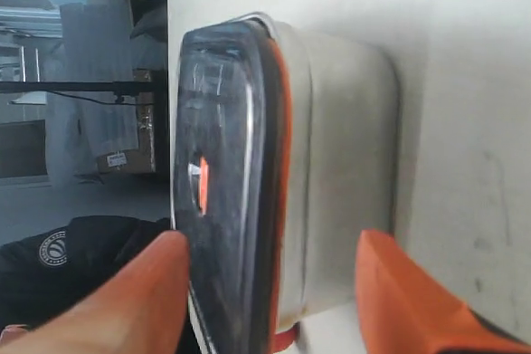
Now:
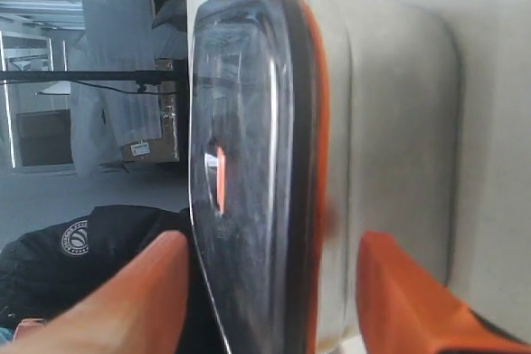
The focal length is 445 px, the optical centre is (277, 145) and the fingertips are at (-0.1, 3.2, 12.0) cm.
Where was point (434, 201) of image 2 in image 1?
[377, 202]
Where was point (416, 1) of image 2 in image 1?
[365, 39]
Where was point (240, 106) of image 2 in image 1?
[221, 124]
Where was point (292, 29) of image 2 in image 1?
[265, 67]
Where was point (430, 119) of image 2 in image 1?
[374, 136]
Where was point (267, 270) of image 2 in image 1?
[241, 257]
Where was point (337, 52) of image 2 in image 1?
[301, 84]
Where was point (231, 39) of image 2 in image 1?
[214, 67]
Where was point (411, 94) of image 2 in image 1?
[359, 116]
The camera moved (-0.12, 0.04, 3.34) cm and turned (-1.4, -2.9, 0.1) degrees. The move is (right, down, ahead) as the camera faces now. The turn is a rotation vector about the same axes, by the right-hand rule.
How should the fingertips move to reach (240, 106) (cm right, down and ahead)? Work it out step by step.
In image 1: (221, 124)
Lens distortion: small
With the camera's turn undone = (221, 124) rotated by (1.4, 2.9, -0.1) degrees = (244, 113)
Shift in y = 113 − 106 = 7 px, too small to triangulate
Depth ≈ 16.0 cm
Right of the camera = (x − centre x) × depth ÷ focal length = (240 − 277) × 16.0 ÷ 445 = -1.3 cm
Down from the camera = (y − centre y) × depth ÷ focal length = (106 − 145) × 16.0 ÷ 445 = -1.4 cm
From the fingertips = (right, down, depth) − fingertips = (-1.3, -1.4, 16.0) − (-0.1, 3.2, 12.0) = (-1.2, -4.6, 4.0) cm
Between the fingers? no
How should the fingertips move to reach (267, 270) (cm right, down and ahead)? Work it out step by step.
In image 1: (241, 257)
Lens distortion: small
With the camera's turn undone = (241, 257) rotated by (1.4, 2.9, -0.1) degrees = (264, 245)
Shift in y = 245 − 270 = -25 px
Pixels from centre = 245 − 145 = 100 px
Depth = (focal length × move down − pixels from centre × move ahead) ÷ shift = (445 × 0.04 − 100 × 3.34) ÷ (-25) = (17.8 − 334) ÷ (-25) = -316.2 ÷ (-25) = 12.6 cm
Right of the camera = (x − centre x) × depth ÷ focal length = (267 − 277) × 12.6 ÷ 445 = -0.3 cm
Down from the camera = (y − centre y) × depth ÷ focal length = (270 − 145) × 12.6 ÷ 445 = 3.5 cm
From the fingertips = (right, down, depth) − fingertips = (-0.3, 3.5, 12.6) − (-0.1, 3.2, 12.0) = (-0.2, 0.3, 0.6) cm
Between the fingers? yes
